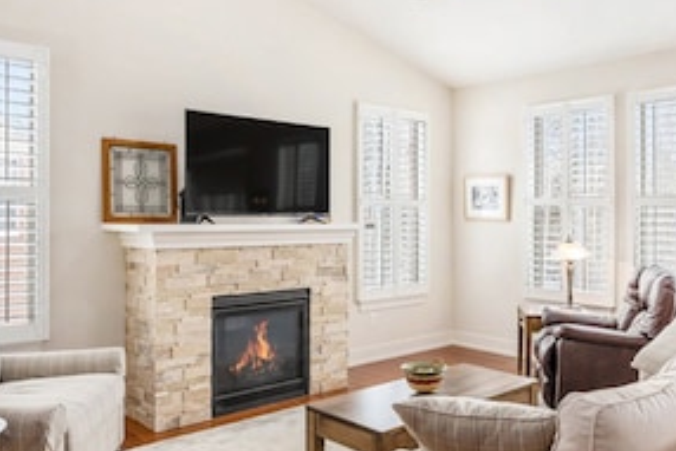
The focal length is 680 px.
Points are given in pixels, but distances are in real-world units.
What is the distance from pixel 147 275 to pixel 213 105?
145 cm

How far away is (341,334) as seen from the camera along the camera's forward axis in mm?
5436

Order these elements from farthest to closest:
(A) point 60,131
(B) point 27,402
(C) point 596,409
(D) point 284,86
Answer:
(D) point 284,86 > (A) point 60,131 > (B) point 27,402 > (C) point 596,409

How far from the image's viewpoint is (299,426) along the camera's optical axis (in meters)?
4.47

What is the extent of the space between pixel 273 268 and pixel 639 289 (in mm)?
2614

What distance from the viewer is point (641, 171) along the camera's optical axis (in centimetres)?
525

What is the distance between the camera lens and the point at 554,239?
5.97 m

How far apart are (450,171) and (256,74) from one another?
2374 millimetres

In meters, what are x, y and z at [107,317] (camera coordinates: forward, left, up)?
(4.83, 1.52, -0.62)

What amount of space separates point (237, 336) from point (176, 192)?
1131 mm

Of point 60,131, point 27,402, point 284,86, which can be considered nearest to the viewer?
point 27,402

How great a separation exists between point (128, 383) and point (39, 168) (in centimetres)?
152

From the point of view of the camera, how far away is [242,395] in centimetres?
488

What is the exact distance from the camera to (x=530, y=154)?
6.14 metres

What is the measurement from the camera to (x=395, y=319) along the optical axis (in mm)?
6421

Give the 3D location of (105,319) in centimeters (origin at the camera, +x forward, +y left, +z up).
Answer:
(482, 153, -64)

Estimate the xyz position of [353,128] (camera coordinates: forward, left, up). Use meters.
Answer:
(6.04, -0.16, 0.86)

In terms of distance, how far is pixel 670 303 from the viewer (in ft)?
12.8

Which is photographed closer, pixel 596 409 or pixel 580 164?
pixel 596 409

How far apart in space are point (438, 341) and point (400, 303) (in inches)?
26.5

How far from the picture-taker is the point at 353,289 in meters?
6.08

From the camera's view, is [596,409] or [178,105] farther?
[178,105]

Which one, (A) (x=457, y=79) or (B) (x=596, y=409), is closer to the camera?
(B) (x=596, y=409)
